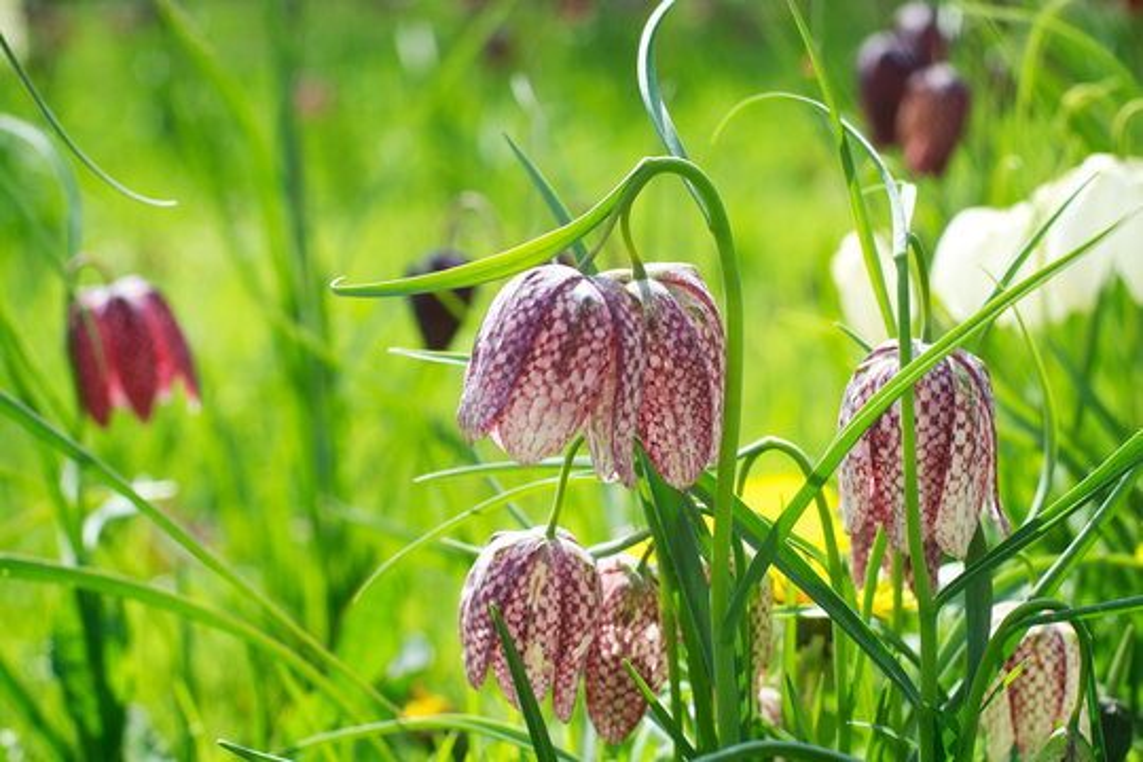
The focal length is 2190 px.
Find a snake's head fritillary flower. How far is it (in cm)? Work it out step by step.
Location: (936, 458)
Endpoints: (904, 551), (953, 352)
Span in the image = sqrt((953 - 904)^2 + (551 - 352)^2) = 205 px
True span: about 4.0 cm
Depth = focal length * true span / span in the image = 2190 * 4.0 / 205 = 42.7 cm
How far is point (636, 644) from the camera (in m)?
0.455
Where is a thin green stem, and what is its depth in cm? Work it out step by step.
Location: (561, 485)
Endpoints: (549, 538), (576, 437)
Span in the image = sqrt((576 - 549)^2 + (538 - 437)^2) = 105 px
True span: about 2.1 cm
Depth = focal length * true span / span in the image = 2190 * 2.1 / 105 = 43.8 cm
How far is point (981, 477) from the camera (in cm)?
42.6
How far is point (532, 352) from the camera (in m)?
0.404
